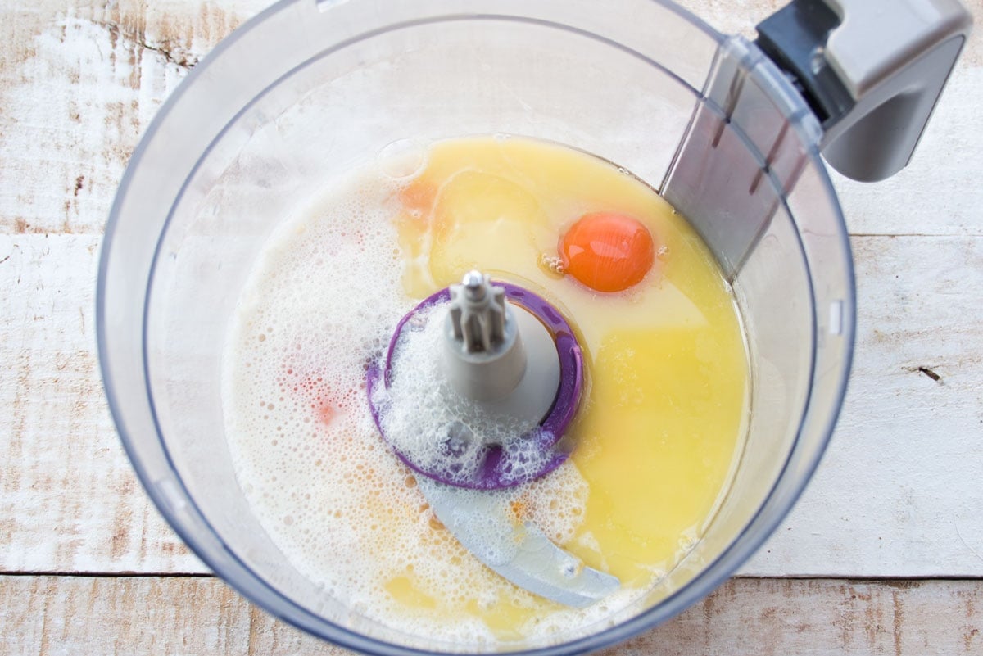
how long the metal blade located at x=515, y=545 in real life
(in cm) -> 7.5 cm
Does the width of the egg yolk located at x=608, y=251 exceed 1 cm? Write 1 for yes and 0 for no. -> 1
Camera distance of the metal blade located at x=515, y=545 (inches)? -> 18.2 in
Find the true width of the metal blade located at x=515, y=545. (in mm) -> 20 mm
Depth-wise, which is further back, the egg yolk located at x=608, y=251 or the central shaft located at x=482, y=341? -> the egg yolk
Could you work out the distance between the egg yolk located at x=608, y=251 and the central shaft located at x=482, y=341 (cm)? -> 9.4 cm
